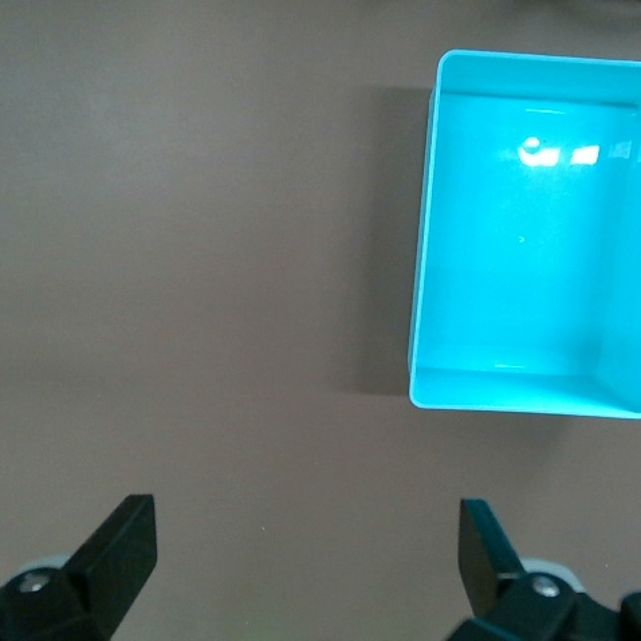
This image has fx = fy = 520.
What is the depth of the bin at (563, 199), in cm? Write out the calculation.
True span ≈ 31.9 cm
Edge pixels: (546, 411), (576, 57)
Span in pixels = √((576 - 546)² + (411 - 57)²) = 355 px
Distance = focal length × true span / span in pixels = 520 × 31.9 / 355 = 46.7 cm
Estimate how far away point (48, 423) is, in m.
0.612
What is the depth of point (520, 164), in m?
0.550
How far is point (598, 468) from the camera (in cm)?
62.4
